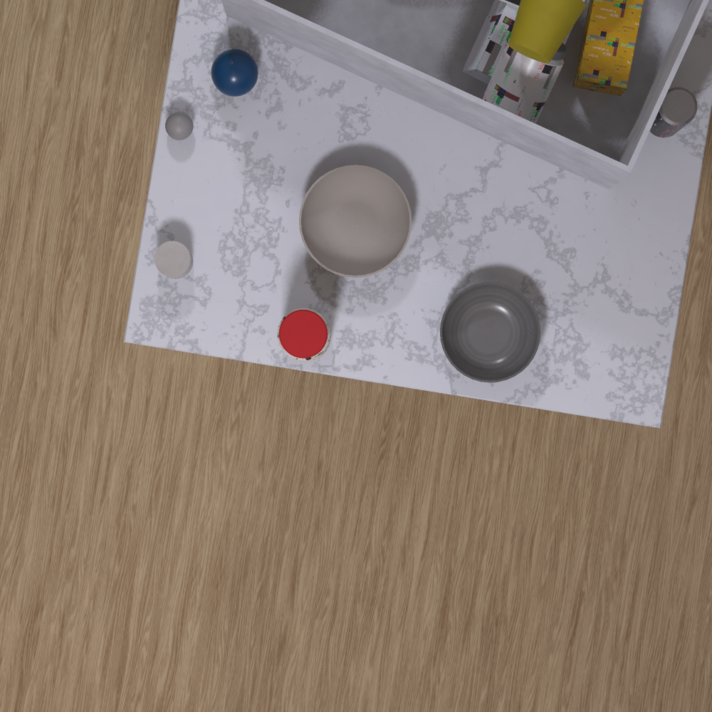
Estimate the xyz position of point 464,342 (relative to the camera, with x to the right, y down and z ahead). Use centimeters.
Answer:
(15.4, -1.9, 282.8)

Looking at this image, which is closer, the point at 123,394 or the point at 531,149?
the point at 531,149

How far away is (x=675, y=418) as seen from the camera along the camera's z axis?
3746mm

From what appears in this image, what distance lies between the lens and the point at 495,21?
2761 mm

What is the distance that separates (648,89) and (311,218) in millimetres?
515

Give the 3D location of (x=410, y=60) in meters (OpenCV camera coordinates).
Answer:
(0.078, -0.421, 2.837)

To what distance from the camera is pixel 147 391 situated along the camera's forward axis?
12.294 feet

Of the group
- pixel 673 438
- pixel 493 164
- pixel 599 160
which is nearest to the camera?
pixel 599 160

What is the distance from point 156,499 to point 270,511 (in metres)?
0.21

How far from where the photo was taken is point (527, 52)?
2641 mm

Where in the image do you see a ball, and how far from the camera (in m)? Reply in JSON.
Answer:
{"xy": [179, 126], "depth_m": 2.799}

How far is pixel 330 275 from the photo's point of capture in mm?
2835

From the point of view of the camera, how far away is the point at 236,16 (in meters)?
2.81

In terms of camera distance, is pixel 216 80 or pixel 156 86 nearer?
pixel 216 80

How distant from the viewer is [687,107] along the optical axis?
2705mm

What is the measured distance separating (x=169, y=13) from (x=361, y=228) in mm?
1099

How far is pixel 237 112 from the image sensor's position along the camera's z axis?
283.9 centimetres

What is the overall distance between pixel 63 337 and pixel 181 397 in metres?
0.25

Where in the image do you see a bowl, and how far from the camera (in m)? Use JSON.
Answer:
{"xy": [355, 221], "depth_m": 2.832}
